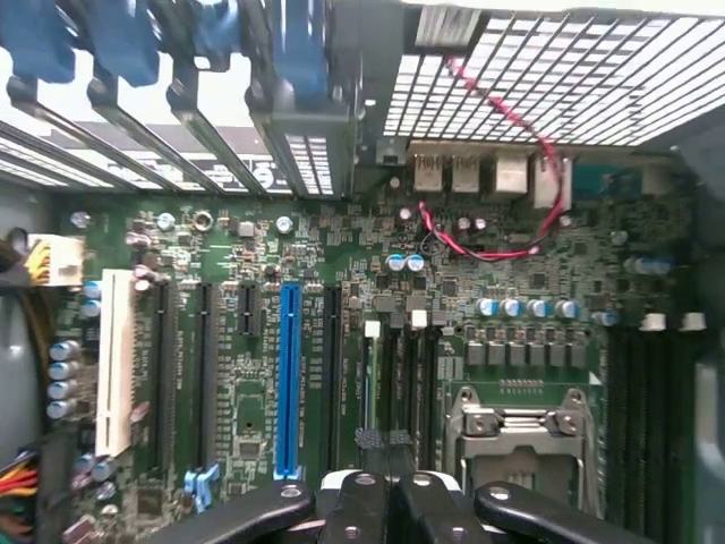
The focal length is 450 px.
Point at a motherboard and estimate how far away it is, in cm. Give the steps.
Pixel: (283, 334)
Edge pixels: (58, 371), (608, 342)
Span in pixels = √((608 − 58)² + (371 − 342)²) = 551 px
Physical span ≈ 27.0 cm
Distance from the camera = focal length × physical span ÷ span in pixels = 450 × 27.0 ÷ 551 = 22.1 cm
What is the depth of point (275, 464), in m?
0.212
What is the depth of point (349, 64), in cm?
11.1
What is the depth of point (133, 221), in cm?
22.0
